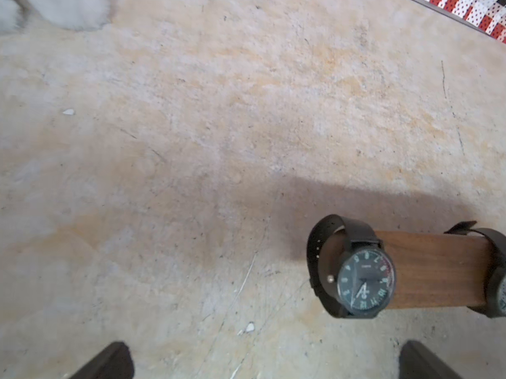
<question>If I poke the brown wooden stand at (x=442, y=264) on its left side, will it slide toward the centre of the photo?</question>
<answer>no</answer>
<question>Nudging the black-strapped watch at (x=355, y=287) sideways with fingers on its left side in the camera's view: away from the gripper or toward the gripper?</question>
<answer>away from the gripper</answer>
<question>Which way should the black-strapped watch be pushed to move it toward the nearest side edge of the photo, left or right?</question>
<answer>right</answer>
